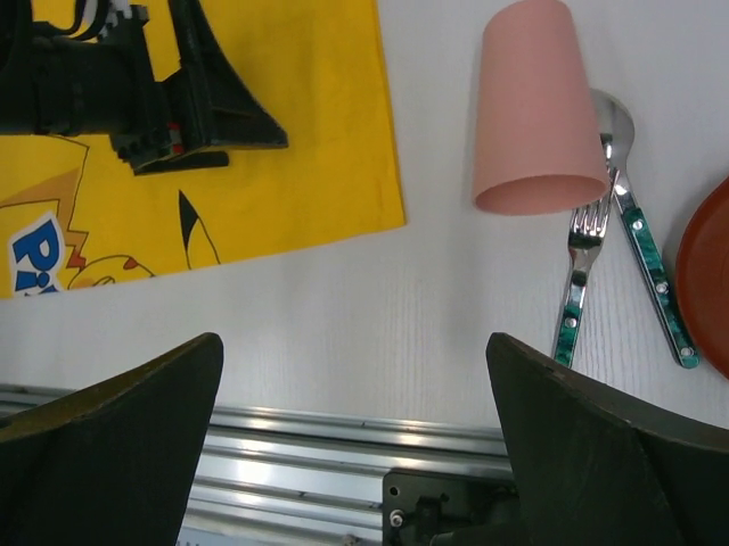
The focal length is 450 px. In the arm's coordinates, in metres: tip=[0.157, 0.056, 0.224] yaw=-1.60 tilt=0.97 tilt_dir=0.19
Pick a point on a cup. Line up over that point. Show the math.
Cup: at (540, 158)
Going straight down, the gripper lands at: (437, 319)
Error right in the image ≈ 0.073 m
Error up in the image ≈ 0.100 m
Image right, in the arm's axes = (cos(yaw), sin(yaw)) = (cos(-1.60), sin(-1.60)) = (-0.029, -1.000)
Image up, in the arm's axes = (-sin(yaw), cos(yaw)) = (1.000, -0.029)
Move = error right * image right + error up * image up = 0.073 * (-0.029, -1.000) + 0.100 * (1.000, -0.029) = (0.098, -0.076) m
New position = tip + move = (0.157, 0.056) + (0.098, -0.076) = (0.255, -0.020) m
Length of the move = sqrt(0.098^2 + (-0.076)^2) = 0.124 m
Lined up before the move (within 0.02 m)? 0.124 >= 0.02, so no
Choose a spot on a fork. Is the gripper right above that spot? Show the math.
Fork: at (588, 226)
Going straight down, the gripper lands at: (437, 319)
Error right in the image ≈ 0.111 m
Error up in the image ≈ 0.068 m
Image right, in the arm's axes = (cos(yaw), sin(yaw)) = (cos(-1.60), sin(-1.60)) = (-0.029, -1.000)
Image up, in the arm's axes = (-sin(yaw), cos(yaw)) = (1.000, -0.029)
Move = error right * image right + error up * image up = 0.111 * (-0.029, -1.000) + 0.068 * (1.000, -0.029) = (0.065, -0.113) m
New position = tip + move = (0.157, 0.056) + (0.065, -0.113) = (0.222, -0.057) m
Length of the move = sqrt(0.065^2 + (-0.113)^2) = 0.130 m
Lined up (within 0.02 m)? 0.130 >= 0.02, so no
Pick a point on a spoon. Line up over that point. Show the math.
Spoon: at (613, 116)
Going straight down, the gripper lands at: (437, 319)
Error right in the image ≈ 0.129 m
Error up in the image ≈ 0.147 m
Image right, in the arm's axes = (cos(yaw), sin(yaw)) = (cos(-1.60), sin(-1.60)) = (-0.029, -1.000)
Image up, in the arm's axes = (-sin(yaw), cos(yaw)) = (1.000, -0.029)
Move = error right * image right + error up * image up = 0.129 * (-0.029, -1.000) + 0.147 * (1.000, -0.029) = (0.143, -0.133) m
New position = tip + move = (0.157, 0.056) + (0.143, -0.133) = (0.300, -0.077) m
Length of the move = sqrt(0.143^2 + (-0.133)^2) = 0.195 m
Lined up before the move (within 0.02 m)? 0.195 >= 0.02, so no
